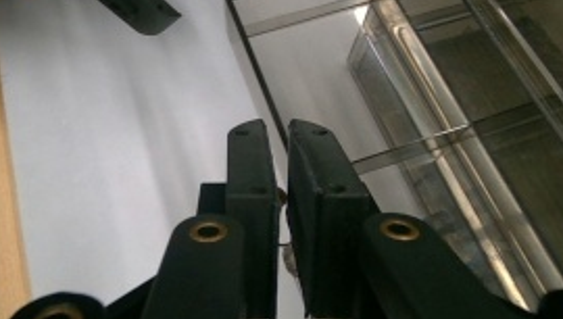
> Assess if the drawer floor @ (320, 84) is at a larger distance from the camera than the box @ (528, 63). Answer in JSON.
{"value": true}
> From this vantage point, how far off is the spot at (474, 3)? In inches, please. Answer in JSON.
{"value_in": 6.5}
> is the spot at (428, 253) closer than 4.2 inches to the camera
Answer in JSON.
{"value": true}
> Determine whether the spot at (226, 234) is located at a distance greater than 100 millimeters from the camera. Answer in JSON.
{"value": false}
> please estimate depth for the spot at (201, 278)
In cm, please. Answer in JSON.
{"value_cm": 6.1}
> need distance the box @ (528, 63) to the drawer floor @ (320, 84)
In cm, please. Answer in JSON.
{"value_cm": 12.5}
